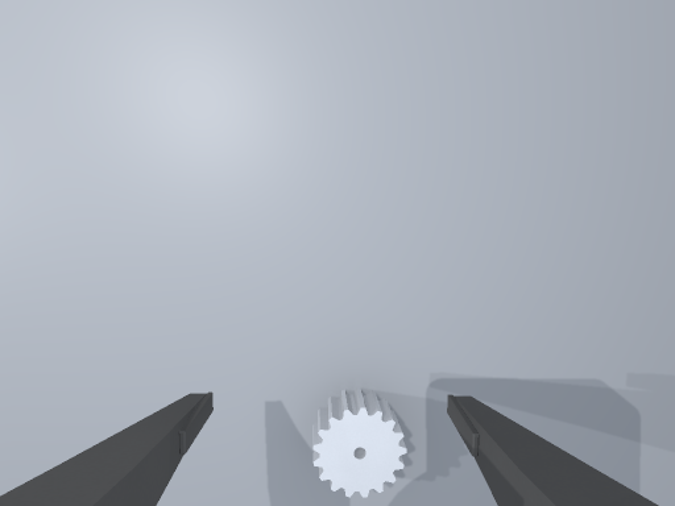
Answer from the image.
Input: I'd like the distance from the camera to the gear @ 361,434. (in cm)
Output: 17.9 centimeters.
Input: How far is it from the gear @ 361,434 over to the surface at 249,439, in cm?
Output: 6.0 centimeters.
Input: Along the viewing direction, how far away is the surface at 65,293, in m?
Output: 0.188 meters.
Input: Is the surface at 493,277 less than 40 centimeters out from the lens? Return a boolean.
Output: True
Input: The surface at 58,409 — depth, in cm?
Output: 19.3 centimeters.
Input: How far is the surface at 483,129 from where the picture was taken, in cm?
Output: 19.2 centimeters.
